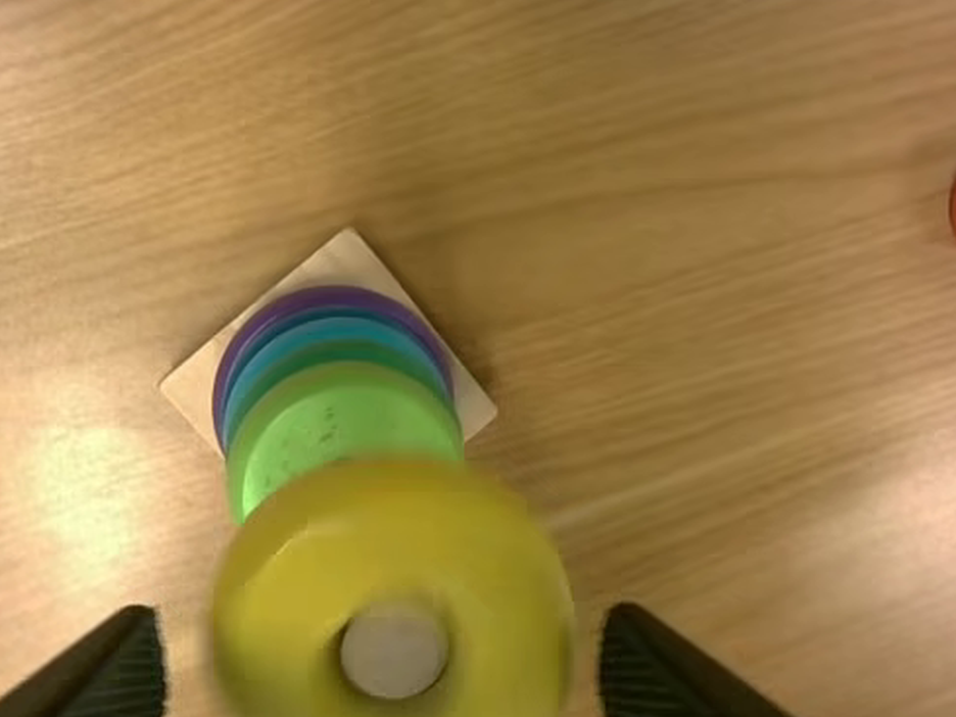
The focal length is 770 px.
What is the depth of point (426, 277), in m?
0.276
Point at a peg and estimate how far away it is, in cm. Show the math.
Pixel: (394, 649)
Endpoints: (339, 649), (447, 649)
Apparent size = 447 − 339 = 108 px
Physical size ≈ 1.4 cm
Depth = focal length × physical size / apparent size = 770 × 1.4 / 108 = 10.0 cm
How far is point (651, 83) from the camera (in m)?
0.271
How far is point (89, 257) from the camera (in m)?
0.262
